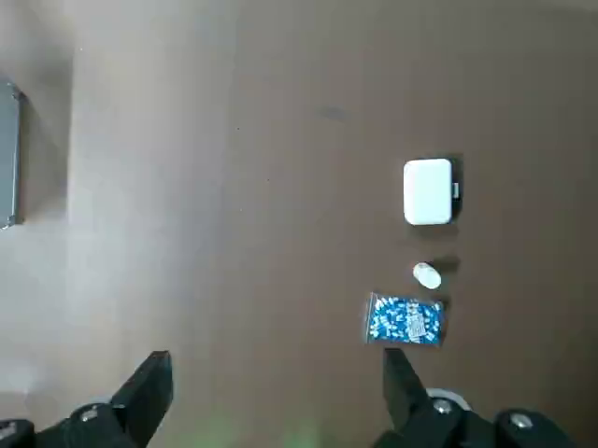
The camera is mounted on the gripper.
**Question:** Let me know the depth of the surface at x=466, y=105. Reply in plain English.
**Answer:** It's roughly 0.608 meters from the lens.

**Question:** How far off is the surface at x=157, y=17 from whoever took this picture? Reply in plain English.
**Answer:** Estimated at 0.602 meters.

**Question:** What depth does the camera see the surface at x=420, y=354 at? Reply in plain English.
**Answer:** Somewhere near 0.671 meters.

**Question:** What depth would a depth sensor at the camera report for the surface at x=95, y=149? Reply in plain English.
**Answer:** Around 0.635 meters.

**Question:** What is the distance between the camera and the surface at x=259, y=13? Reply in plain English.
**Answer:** Close to 0.596 meters.

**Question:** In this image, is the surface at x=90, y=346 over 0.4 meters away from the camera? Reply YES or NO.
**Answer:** YES.

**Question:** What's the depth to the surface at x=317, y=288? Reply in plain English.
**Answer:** Maybe 0.659 meters.

